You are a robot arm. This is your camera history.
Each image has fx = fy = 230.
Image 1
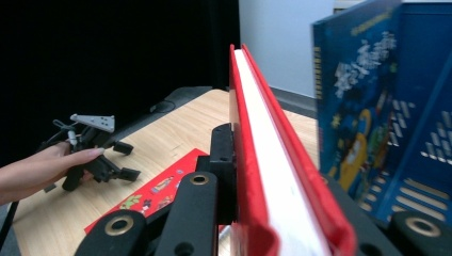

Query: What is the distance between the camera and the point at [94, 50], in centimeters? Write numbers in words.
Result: One hundred thirty-one centimetres.
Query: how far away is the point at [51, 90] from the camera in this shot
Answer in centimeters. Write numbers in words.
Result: One hundred twenty-three centimetres.
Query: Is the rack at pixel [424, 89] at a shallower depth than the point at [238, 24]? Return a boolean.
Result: True
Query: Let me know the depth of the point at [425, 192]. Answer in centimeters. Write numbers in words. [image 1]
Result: Thirty-seven centimetres.
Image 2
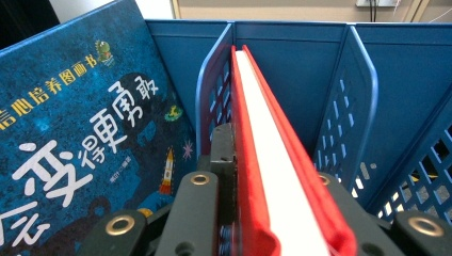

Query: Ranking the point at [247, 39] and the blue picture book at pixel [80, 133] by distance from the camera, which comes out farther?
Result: The point at [247, 39].
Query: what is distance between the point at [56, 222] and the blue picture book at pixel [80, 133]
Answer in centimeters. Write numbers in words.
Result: Five centimetres.
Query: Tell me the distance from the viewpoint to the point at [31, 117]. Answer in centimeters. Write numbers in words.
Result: Eleven centimetres.
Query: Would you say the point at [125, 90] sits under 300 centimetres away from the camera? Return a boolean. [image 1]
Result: True
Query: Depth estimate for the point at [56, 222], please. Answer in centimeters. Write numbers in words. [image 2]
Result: Twelve centimetres.
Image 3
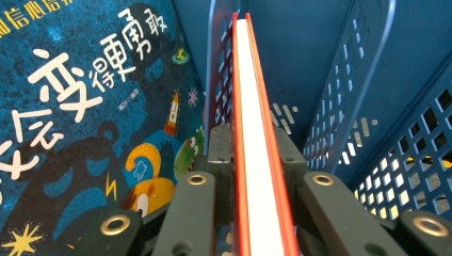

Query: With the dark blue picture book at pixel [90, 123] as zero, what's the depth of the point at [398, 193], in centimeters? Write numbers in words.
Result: Seven centimetres.
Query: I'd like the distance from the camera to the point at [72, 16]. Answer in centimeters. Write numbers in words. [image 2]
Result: One hundred forty-one centimetres.
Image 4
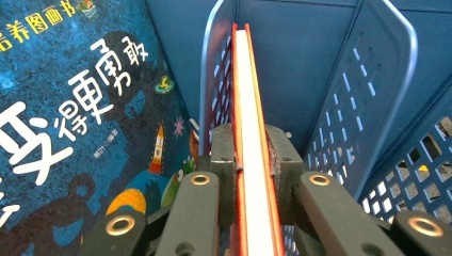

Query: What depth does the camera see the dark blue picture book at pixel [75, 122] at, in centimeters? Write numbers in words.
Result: Twelve centimetres.
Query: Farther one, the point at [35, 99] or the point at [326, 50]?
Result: The point at [326, 50].
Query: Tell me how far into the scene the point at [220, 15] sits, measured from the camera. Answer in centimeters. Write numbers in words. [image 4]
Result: Eleven centimetres.
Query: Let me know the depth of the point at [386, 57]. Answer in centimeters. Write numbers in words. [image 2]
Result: Sixteen centimetres.
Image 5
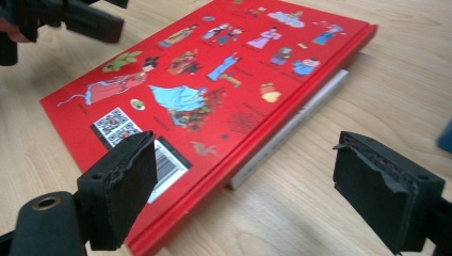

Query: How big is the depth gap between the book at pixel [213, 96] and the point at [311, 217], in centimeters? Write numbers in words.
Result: Four centimetres.
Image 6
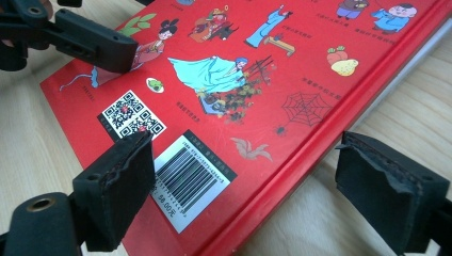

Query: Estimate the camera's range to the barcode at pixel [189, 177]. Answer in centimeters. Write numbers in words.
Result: Nine centimetres.
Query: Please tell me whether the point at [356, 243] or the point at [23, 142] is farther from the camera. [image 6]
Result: The point at [23, 142].
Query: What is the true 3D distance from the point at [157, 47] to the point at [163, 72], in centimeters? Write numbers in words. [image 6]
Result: Three centimetres.
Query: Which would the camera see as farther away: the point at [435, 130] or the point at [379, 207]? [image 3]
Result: The point at [379, 207].
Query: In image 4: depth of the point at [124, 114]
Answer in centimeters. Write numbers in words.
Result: Fifteen centimetres.
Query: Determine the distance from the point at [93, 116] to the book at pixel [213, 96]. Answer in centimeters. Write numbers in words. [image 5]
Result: Ten centimetres.
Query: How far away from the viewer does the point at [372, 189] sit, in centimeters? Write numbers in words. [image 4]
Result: Twenty-five centimetres.
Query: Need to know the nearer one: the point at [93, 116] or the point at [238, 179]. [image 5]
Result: The point at [238, 179].
